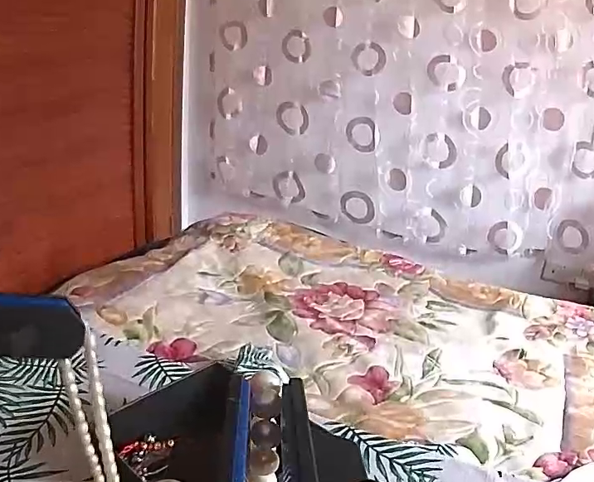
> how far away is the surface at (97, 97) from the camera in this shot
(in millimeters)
1232 mm.
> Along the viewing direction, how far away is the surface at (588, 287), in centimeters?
188 cm.
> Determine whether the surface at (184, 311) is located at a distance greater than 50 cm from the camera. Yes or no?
Yes.
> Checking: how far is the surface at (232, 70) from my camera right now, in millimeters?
2274 mm.
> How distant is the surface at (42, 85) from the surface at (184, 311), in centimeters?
63 cm.
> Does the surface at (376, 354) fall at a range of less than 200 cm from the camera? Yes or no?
Yes.
